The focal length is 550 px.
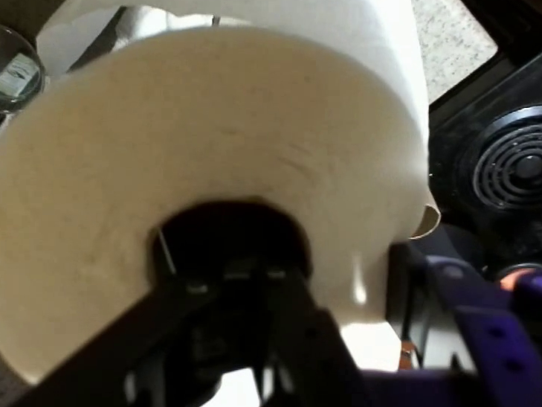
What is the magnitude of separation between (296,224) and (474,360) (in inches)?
2.13

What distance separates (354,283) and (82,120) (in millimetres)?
80

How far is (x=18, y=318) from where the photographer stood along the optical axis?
136 millimetres

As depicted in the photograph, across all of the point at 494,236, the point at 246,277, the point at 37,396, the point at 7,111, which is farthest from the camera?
the point at 494,236

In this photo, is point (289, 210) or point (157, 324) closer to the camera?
point (157, 324)

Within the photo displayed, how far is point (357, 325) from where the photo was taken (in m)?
0.149

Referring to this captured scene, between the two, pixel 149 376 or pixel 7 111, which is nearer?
pixel 149 376

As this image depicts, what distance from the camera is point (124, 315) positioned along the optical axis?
4.23 inches

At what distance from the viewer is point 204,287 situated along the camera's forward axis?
117 mm

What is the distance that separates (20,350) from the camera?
0.140 m

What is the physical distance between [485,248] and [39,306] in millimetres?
855

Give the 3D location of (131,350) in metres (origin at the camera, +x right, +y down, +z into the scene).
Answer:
(-0.025, 0.026, 0.097)

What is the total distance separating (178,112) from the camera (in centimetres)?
12.2

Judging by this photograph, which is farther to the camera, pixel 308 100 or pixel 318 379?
pixel 308 100

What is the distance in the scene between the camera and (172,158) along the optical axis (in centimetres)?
12.6

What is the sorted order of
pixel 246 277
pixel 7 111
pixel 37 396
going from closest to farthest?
pixel 37 396
pixel 246 277
pixel 7 111

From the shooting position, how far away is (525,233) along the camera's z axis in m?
0.874

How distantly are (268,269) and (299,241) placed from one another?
0.052 feet

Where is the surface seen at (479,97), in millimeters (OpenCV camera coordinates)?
(270, -139, 735)

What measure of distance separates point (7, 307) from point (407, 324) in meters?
0.099

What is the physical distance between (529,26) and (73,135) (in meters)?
0.757

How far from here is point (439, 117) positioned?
0.765 m

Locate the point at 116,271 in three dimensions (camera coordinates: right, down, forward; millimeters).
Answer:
(-39, 17, 136)
